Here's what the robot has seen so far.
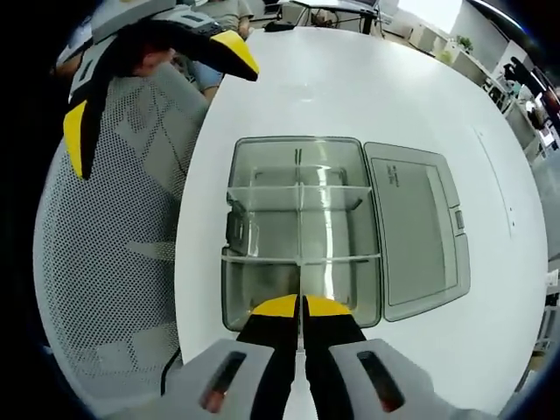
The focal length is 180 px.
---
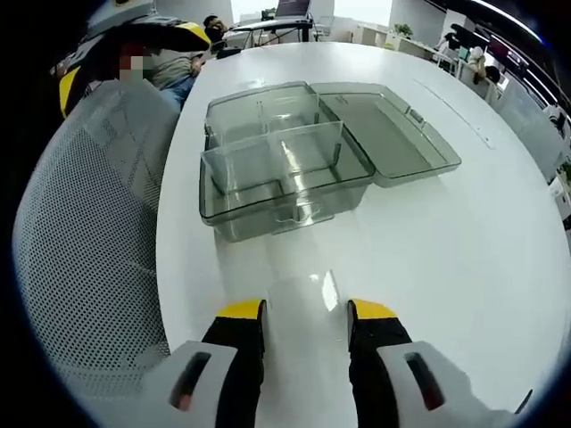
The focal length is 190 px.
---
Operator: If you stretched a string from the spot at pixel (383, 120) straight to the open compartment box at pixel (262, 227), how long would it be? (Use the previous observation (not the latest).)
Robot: 23.5 centimeters
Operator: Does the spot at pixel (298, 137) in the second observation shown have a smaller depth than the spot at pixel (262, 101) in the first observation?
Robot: Yes
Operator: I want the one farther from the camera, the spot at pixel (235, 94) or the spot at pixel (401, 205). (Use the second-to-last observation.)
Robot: The spot at pixel (235, 94)
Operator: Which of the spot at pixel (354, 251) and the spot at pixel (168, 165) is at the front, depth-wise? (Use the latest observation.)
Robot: The spot at pixel (354, 251)
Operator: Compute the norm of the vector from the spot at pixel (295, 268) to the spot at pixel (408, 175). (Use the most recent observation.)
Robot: 11.4 centimeters
